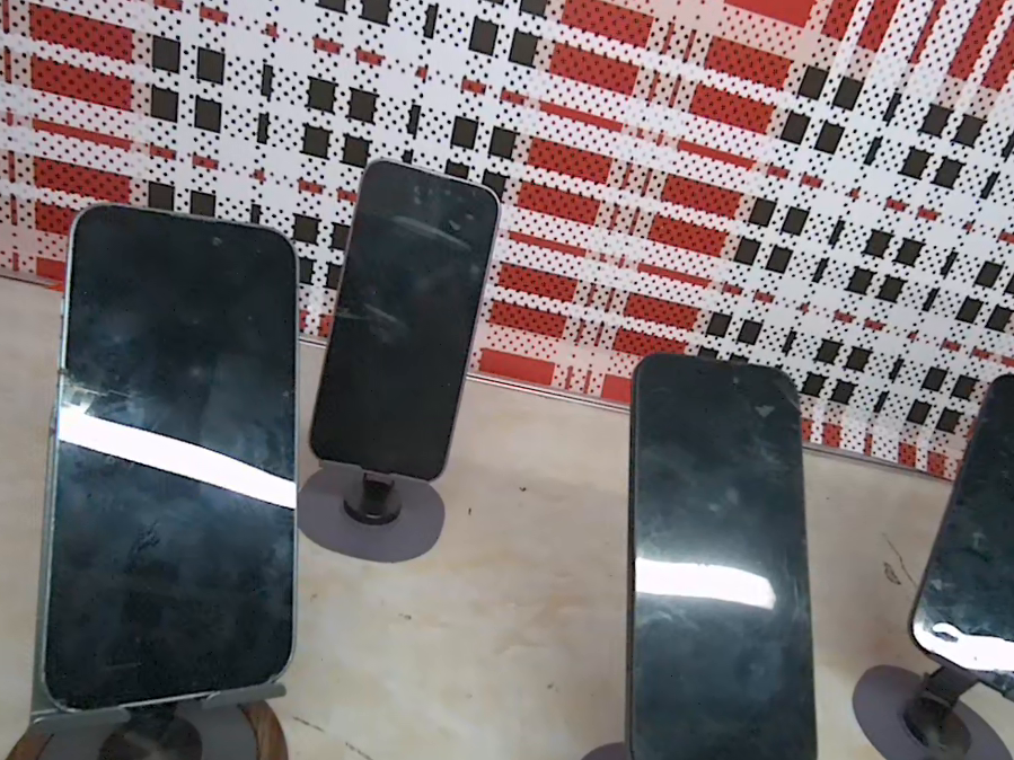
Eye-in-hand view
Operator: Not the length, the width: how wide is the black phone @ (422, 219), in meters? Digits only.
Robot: 0.070
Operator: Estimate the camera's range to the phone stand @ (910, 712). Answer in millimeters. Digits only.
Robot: 407
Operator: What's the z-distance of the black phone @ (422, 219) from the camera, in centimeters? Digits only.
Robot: 38.1
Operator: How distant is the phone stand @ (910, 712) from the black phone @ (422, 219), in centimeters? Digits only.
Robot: 35.2
